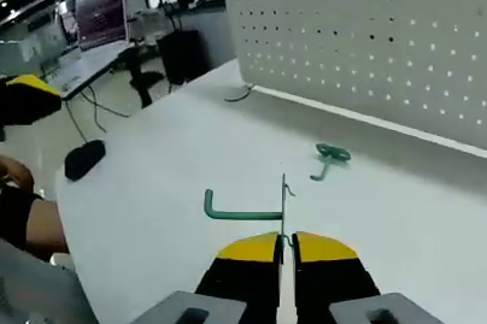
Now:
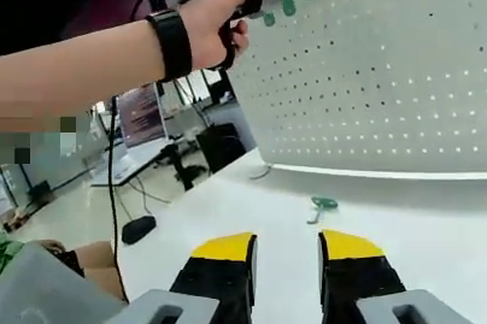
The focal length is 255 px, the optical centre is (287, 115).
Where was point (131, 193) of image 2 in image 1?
[83, 105]
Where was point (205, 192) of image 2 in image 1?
[170, 111]
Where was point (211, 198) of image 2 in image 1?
[178, 120]
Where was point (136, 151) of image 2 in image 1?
[91, 55]
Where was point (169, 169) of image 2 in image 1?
[125, 74]
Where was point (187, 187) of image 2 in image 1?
[144, 98]
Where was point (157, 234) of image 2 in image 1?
[108, 165]
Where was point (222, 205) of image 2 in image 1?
[188, 132]
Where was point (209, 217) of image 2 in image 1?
[171, 147]
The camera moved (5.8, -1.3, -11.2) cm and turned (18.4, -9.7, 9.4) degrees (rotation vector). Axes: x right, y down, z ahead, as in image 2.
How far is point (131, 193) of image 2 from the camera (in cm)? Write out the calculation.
In image 1: (83, 105)
Lens distortion: too large to triangulate
Depth by eye ≈ 315.4 cm
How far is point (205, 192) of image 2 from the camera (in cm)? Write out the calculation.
In image 1: (170, 111)
Lens distortion: too large to triangulate
Depth by eye ≈ 59.7 cm
